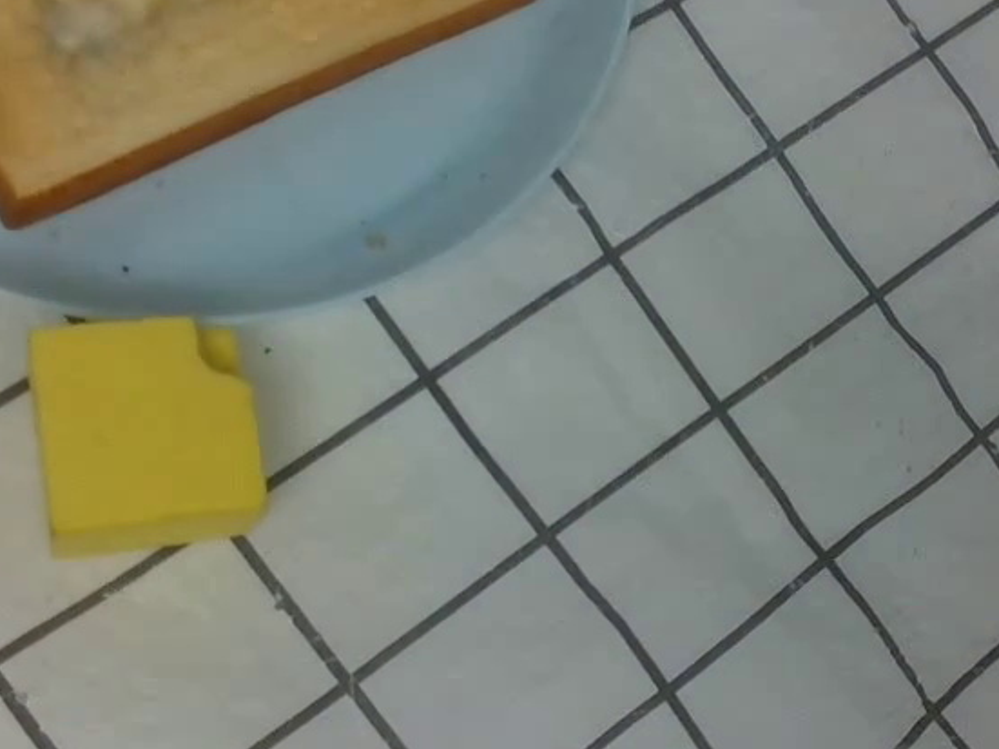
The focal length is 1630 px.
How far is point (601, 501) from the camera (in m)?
0.34
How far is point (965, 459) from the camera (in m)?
0.38
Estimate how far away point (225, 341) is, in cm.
29.9
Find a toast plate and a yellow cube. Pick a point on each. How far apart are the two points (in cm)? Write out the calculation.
Toast plate: pixel (278, 223), depth ≈ 33.6 cm
Yellow cube: pixel (140, 390), depth ≈ 28.5 cm
Gap across the image ≈ 3.7 cm
Depth gap = 33.6 - 28.5 = 5.1 cm
Straight-line distance = √(gap across the image² + depth gap²) = √(3.7² + 5.1²) = 6.3 cm
